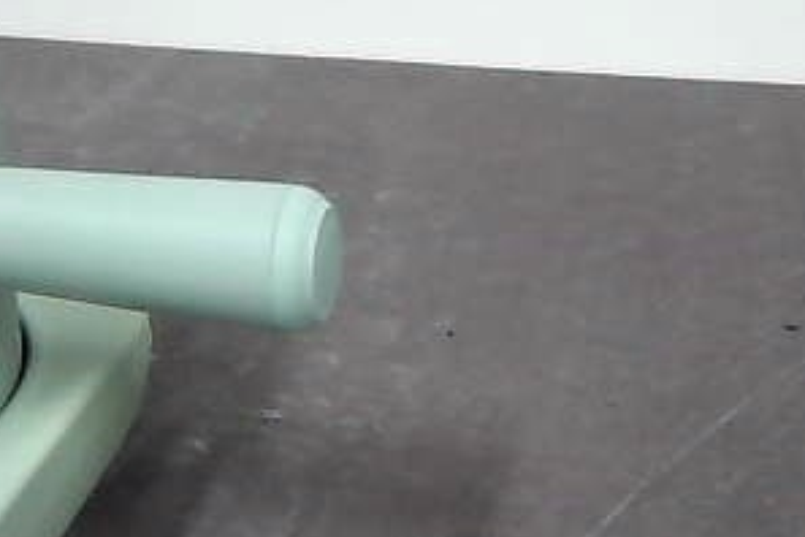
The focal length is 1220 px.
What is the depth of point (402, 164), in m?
0.593
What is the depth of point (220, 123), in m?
0.636
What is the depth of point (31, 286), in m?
0.264
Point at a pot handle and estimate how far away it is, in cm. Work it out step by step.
Pixel: (234, 250)
Opposite edges: (133, 308), (148, 176)
Size in the image = √((148 - 133)² + (308 - 176)²) = 133 px
Actual size ≈ 2.9 cm
Depth = focal length × actual size / size in the image = 1220 × 2.9 / 133 = 26.6 cm
